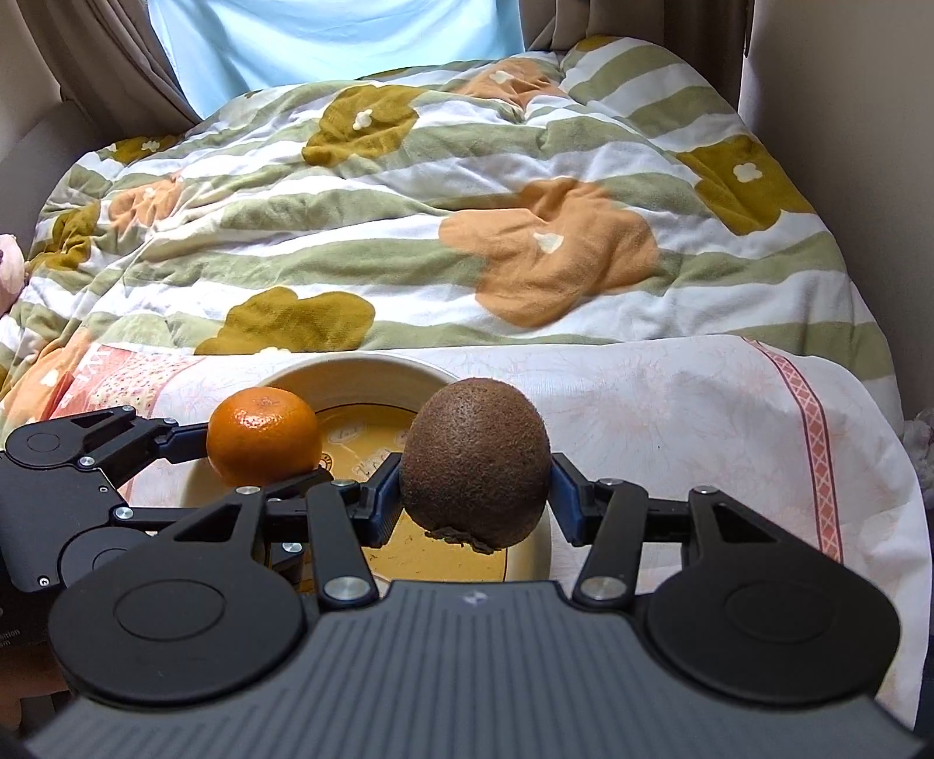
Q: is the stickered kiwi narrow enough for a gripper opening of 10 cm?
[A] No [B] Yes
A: [B]
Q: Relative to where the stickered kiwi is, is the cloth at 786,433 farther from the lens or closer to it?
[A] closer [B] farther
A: [B]
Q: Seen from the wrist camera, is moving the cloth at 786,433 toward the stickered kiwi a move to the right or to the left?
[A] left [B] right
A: [A]
